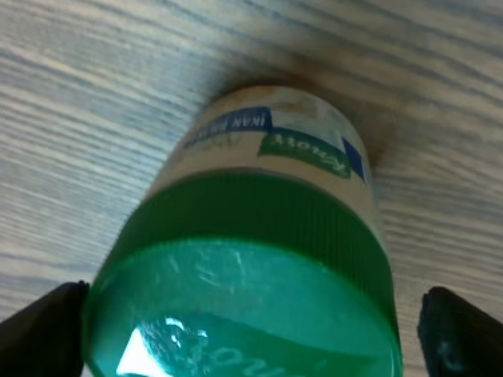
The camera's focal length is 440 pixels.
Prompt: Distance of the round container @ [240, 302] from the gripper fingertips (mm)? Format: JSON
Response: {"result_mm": 18}

